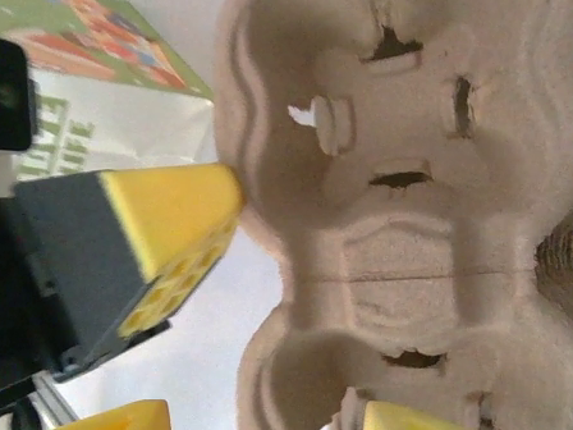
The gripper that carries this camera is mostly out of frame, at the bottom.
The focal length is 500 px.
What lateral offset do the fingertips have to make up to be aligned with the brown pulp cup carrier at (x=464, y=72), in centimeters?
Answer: From here, 6.5 centimeters right.
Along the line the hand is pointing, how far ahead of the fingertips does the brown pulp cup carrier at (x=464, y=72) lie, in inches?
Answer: 4.1 inches more.
